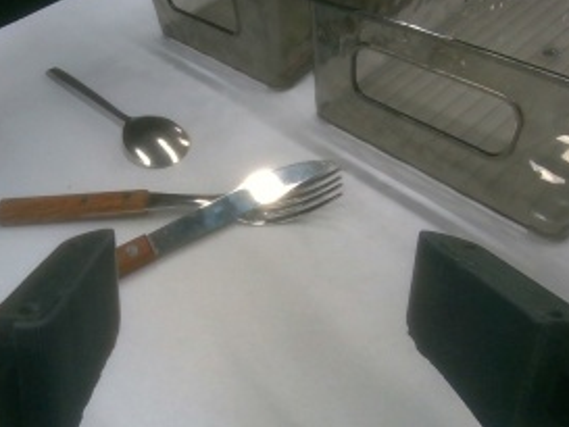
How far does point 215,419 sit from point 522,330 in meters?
0.135

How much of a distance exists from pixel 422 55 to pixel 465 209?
78 millimetres

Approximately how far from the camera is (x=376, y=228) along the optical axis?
0.231 meters

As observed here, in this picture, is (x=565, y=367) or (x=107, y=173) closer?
(x=565, y=367)

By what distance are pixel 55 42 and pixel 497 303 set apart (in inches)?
17.00

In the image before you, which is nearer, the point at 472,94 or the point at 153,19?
the point at 472,94

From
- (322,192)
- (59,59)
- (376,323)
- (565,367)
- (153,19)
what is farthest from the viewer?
(153,19)

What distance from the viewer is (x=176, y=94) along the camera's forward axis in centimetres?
32.2

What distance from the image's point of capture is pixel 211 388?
0.183m

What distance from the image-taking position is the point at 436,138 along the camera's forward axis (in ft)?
0.745

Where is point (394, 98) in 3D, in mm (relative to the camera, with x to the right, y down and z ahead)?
(66, -70, 289)

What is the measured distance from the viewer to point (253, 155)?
0.896 feet

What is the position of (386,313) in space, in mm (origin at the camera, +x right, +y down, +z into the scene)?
(43, 43, 201)

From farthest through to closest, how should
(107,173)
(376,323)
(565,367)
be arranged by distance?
1. (107,173)
2. (376,323)
3. (565,367)

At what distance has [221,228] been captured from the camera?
9.37 inches

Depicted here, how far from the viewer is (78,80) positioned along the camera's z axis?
342 millimetres

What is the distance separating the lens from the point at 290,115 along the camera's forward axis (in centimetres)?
29.4

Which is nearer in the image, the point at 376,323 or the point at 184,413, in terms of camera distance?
the point at 184,413

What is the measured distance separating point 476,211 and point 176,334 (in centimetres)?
15.4

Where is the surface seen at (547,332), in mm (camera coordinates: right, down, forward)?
(38, 17, 71)

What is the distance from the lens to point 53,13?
1.417 ft

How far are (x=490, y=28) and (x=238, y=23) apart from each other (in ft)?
0.561

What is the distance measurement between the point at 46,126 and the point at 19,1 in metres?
0.889
